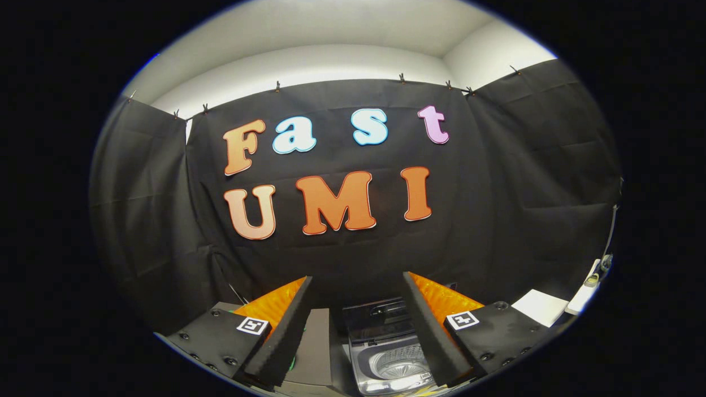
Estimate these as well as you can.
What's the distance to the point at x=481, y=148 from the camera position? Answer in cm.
Its depth is about 99.6 cm.
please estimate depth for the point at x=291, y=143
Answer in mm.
It's about 915 mm away.
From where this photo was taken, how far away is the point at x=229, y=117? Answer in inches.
I'd say 35.0 in.
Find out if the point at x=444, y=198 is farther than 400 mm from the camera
yes
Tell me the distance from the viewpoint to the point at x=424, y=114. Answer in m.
0.964 m, roughly.
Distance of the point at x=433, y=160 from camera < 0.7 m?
no
